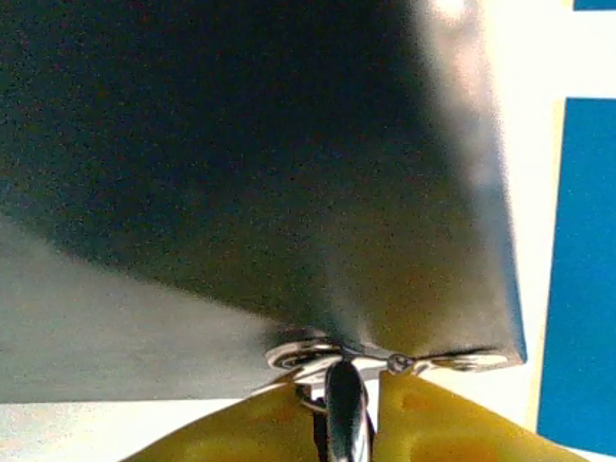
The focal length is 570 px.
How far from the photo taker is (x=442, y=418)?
0.07 m

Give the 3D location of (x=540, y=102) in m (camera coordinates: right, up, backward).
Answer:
(0.290, 0.159, -0.682)

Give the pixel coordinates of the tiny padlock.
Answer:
(344, 418)

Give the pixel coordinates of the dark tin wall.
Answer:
(164,69)

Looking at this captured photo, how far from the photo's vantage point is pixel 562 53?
0.68 m

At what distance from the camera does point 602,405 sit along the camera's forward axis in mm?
641

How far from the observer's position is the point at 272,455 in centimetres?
7.2

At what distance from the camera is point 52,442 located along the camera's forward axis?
0.15 meters

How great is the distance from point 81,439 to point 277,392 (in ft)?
0.32

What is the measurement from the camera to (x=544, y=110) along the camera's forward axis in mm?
680

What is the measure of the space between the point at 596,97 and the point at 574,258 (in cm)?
19.8

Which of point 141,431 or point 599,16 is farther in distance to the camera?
point 599,16

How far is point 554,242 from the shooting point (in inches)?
26.31

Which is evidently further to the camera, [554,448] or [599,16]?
[599,16]

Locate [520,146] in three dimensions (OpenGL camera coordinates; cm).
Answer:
(26.5, 10.6, -68.7)

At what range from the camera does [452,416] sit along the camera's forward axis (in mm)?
77

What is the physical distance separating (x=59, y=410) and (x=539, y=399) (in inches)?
24.98
